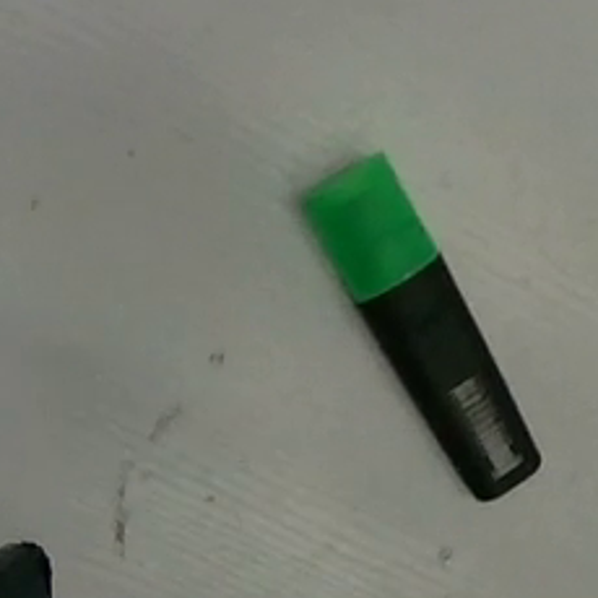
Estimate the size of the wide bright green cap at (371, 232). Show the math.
True size: about 3.4 cm
Edge pixels: (338, 172), (400, 283)
Apparent size = sqrt((400 - 338)^2 + (283 - 172)^2) = 127 px
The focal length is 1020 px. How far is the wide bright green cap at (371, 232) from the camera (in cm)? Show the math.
Depth = focal length * true size / apparent size = 1020 * 3.4 / 127 = 27.3 cm
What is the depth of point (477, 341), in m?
0.29
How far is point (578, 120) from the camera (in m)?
0.30
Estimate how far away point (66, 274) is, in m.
0.26
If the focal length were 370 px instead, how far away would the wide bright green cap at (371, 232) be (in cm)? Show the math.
Depth = focal length * true size / apparent size = 370 * 3.4 / 127 = 9.9 cm
